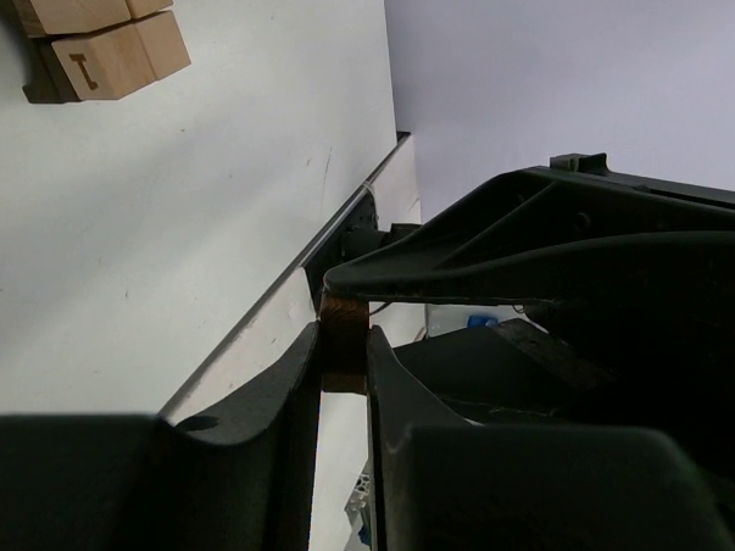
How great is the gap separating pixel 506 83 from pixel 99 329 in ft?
2.123

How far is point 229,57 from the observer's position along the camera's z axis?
0.413 m

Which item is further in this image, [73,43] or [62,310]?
[62,310]

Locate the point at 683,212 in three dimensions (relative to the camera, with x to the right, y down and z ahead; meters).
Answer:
(0.075, -0.015, 0.112)

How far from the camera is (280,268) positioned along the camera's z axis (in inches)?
21.32

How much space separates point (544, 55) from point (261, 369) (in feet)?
1.897

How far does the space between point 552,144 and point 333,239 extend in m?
0.394

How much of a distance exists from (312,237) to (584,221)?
0.475m

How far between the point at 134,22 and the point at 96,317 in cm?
19.8

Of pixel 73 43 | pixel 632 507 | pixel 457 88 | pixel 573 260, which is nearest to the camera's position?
pixel 632 507

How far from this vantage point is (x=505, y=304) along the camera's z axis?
12.9 cm

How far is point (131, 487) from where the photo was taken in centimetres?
3.1

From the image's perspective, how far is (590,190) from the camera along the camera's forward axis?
0.136 meters

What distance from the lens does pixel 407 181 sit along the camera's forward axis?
2.801 feet

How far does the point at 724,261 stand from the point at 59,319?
0.350m

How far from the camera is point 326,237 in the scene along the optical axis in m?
0.613

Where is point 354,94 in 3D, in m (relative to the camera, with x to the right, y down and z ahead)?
(-0.018, -0.241, 0.632)

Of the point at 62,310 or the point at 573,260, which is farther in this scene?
the point at 62,310

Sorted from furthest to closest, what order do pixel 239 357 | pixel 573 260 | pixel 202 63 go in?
pixel 239 357 → pixel 202 63 → pixel 573 260

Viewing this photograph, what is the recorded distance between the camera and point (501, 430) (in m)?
0.034

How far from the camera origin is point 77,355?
1.067 feet

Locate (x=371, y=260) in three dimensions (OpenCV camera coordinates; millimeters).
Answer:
(1, -5, 155)

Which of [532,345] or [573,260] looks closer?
[573,260]
